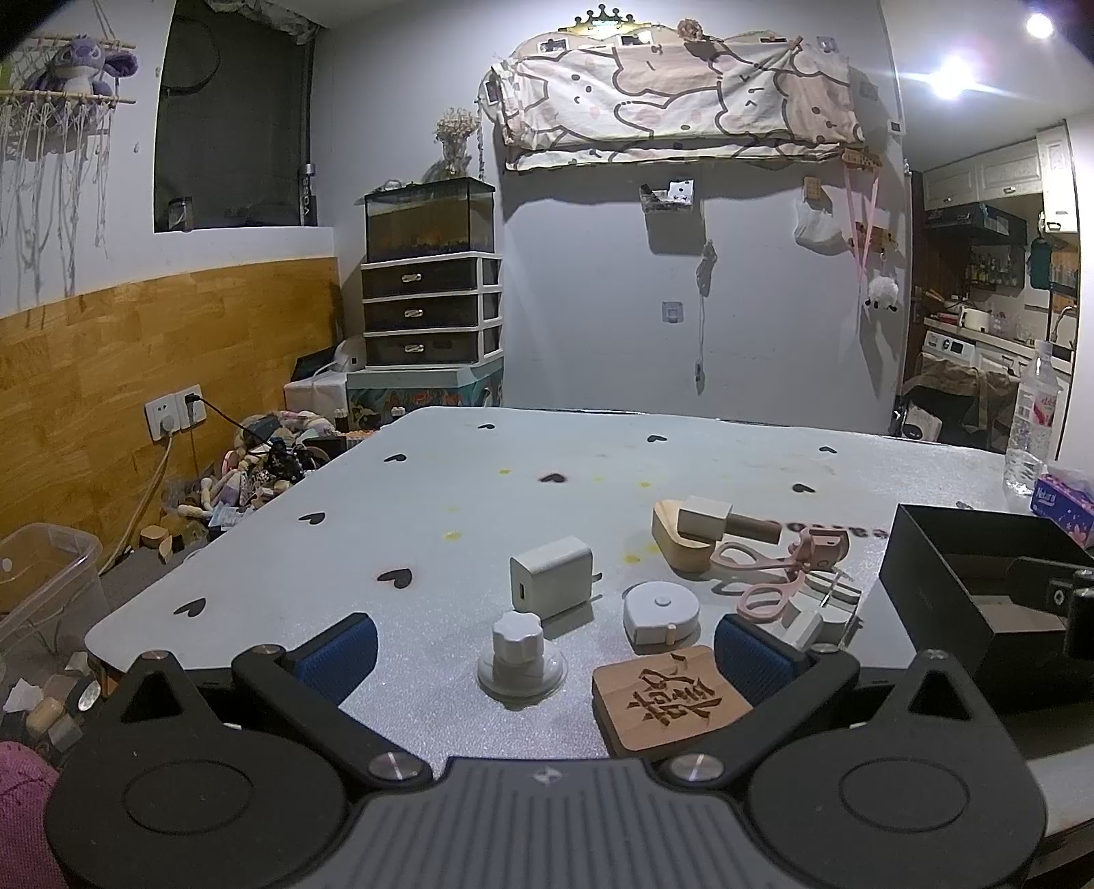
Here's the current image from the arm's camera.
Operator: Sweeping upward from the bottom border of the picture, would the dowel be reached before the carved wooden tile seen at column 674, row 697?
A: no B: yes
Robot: A
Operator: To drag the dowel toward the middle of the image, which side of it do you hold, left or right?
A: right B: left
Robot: B
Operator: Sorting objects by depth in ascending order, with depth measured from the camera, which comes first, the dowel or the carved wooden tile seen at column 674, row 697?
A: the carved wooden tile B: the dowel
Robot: A
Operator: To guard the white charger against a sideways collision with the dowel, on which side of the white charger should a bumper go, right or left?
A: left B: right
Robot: B
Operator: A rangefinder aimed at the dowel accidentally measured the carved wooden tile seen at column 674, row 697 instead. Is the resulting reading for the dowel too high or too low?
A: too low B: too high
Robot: A
